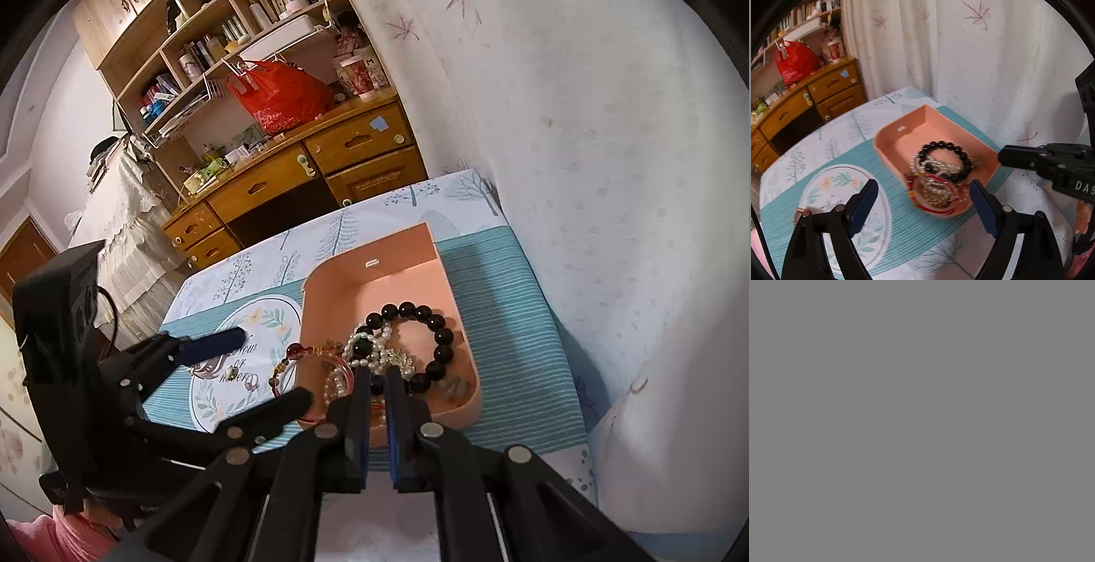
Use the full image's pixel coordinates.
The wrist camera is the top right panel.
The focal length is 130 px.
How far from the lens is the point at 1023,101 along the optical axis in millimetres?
196

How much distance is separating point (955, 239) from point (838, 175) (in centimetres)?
22.7

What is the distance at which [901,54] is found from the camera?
0.399 meters

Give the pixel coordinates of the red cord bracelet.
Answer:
[933, 193]

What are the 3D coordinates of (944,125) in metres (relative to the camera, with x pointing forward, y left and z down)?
(0.248, -0.041, -0.039)

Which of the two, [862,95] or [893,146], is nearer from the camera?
[893,146]

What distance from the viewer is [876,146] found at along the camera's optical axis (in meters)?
0.194

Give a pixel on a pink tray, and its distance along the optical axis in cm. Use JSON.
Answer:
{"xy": [914, 127], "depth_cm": 27.2}

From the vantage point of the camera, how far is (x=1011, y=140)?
0.880ft

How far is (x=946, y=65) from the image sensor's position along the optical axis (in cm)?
24.7

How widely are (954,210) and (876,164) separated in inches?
6.14

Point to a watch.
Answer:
[800,212]

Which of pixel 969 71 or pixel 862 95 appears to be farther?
pixel 862 95

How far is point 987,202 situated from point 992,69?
20.9 cm

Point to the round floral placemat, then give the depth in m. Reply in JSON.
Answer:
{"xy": [841, 193], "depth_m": 0.189}

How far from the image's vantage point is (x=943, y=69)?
0.264 m

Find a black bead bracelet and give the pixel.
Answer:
(944,146)

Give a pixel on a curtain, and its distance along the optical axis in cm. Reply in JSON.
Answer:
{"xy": [987, 75], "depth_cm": 18.9}

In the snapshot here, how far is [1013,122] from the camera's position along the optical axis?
0.798 ft

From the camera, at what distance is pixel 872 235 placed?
0.151m

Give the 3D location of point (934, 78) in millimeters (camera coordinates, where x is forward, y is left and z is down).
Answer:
(398, -40, -223)

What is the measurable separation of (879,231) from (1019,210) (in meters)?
0.230

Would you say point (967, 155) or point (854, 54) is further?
point (854, 54)
